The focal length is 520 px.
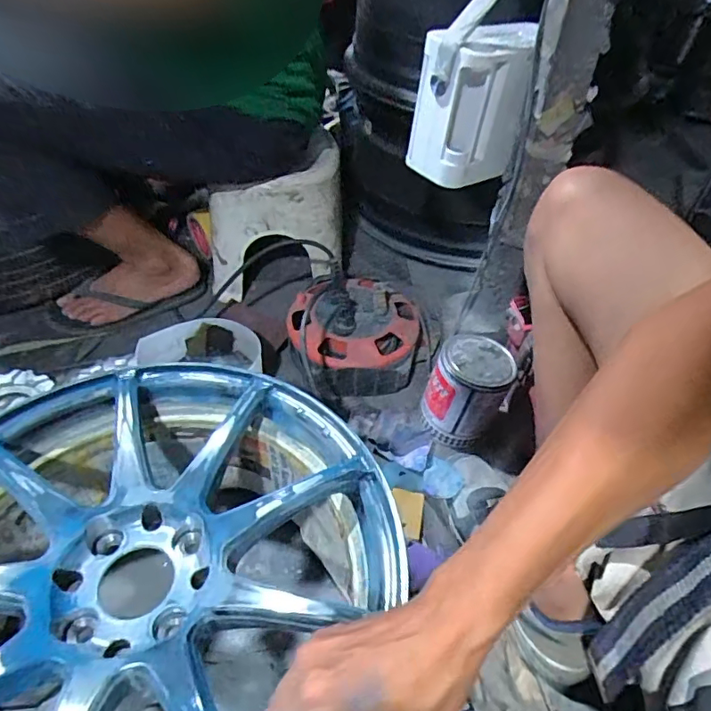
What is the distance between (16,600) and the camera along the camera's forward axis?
390mm

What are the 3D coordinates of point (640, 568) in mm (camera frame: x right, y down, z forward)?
(224, 168, 406)

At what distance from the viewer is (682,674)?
12.95 inches

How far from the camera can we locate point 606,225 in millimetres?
464

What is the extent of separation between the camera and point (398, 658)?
28.0 centimetres

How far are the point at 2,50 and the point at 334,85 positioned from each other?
67.9 cm

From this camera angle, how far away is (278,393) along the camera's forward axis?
1.766 feet

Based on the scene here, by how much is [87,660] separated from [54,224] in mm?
568

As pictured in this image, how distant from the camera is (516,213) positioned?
2.276 ft

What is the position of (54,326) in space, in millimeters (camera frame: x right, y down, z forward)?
(-485, -47, 835)

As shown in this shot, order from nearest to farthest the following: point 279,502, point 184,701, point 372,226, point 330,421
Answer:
point 184,701
point 279,502
point 330,421
point 372,226

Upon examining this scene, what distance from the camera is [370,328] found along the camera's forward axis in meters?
0.773

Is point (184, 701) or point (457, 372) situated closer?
point (184, 701)

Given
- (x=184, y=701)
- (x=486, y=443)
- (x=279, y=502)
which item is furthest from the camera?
(x=486, y=443)

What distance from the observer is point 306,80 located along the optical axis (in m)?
0.708

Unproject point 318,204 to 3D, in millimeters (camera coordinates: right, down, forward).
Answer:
(-59, -241, 826)

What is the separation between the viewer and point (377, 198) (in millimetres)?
1011

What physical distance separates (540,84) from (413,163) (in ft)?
0.572

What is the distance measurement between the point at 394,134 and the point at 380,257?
0.235m

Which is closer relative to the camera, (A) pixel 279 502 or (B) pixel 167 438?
(A) pixel 279 502

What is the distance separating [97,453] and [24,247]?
1.207 ft

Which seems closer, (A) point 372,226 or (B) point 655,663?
(B) point 655,663

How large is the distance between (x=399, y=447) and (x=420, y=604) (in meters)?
0.415
